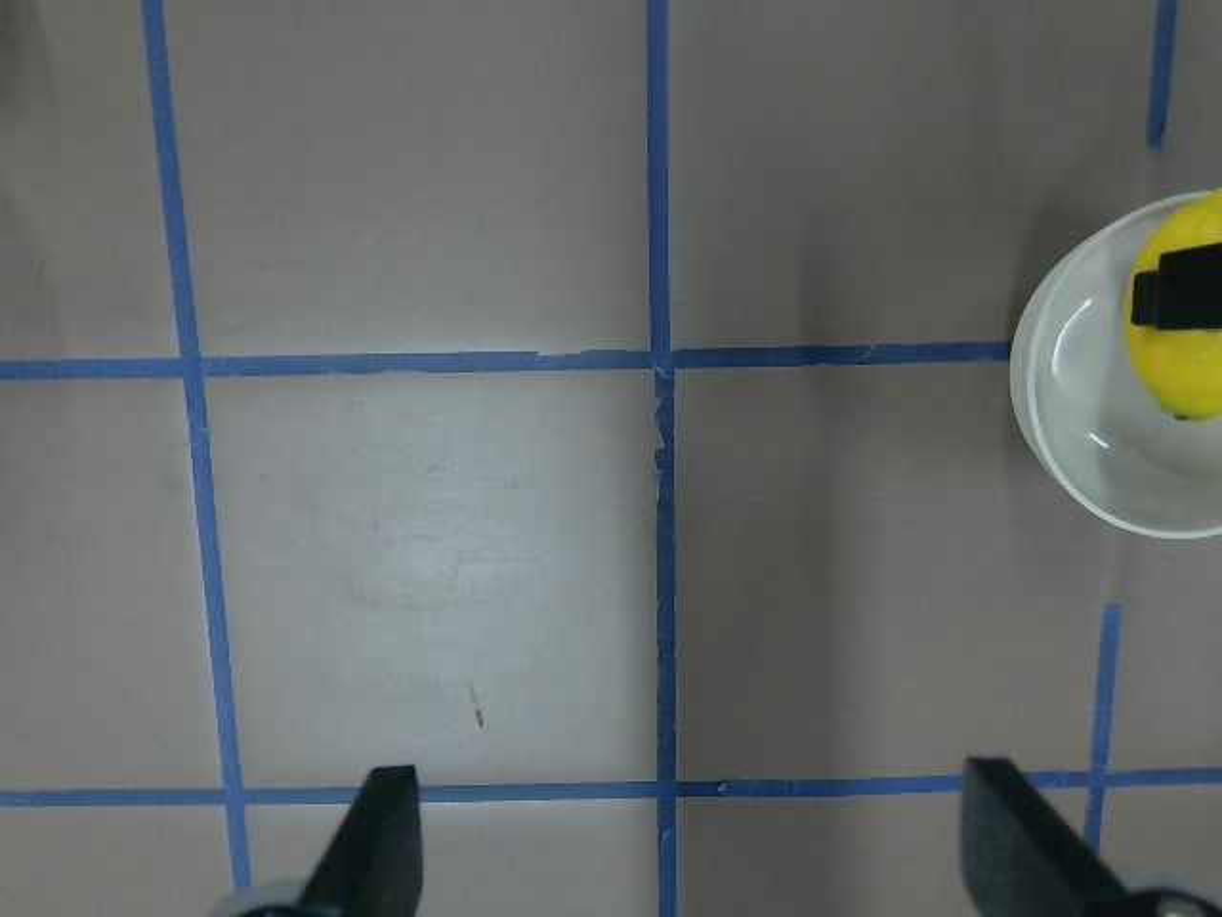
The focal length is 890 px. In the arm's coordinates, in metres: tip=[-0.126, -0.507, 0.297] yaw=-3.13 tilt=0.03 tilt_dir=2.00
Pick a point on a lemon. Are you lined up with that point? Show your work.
Lemon: at (1177, 363)
Where the gripper would land: (637, 491)
Gap right in the picture ≈ 0.228 m
Gap up in the picture ≈ 0.064 m
Picture right, in the arm's axes = (cos(yaw), sin(yaw)) = (cos(-3.13), sin(-3.13)) = (-1.000, -0.012)
Picture up, in the arm's axes = (-sin(yaw), cos(yaw)) = (0.012, -1.000)
Move = gap right * picture right + gap up * picture up = 0.228 * (-1.000, -0.012) + 0.064 * (0.012, -1.000) = (-0.227, -0.067) m
New position = tip + move = (-0.126, -0.507) + (-0.227, -0.067) = (-0.353, -0.574) m
Distance to move = sqrt((-0.227)^2 + (-0.067)^2) = 0.237 m
Lined up (within 0.02 m)? 0.237 >= 0.02, so no
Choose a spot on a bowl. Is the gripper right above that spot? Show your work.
Bowl: at (1138, 467)
Where the gripper would land: (637, 491)
Gap right in the picture ≈ 0.261 m
Gap up in the picture ≈ 0.008 m
Picture right, in the arm's axes = (cos(yaw), sin(yaw)) = (cos(-3.13), sin(-3.13)) = (-1.000, -0.012)
Picture up, in the arm's axes = (-sin(yaw), cos(yaw)) = (0.012, -1.000)
Move = gap right * picture right + gap up * picture up = 0.261 * (-1.000, -0.012) + 0.008 * (0.012, -1.000) = (-0.261, -0.011) m
New position = tip + move = (-0.126, -0.507) + (-0.261, -0.011) = (-0.387, -0.518) m
Distance to move = sqrt((-0.261)^2 + (-0.011)^2) = 0.261 m
Lined up (within 0.02 m)? 0.261 >= 0.02, so no
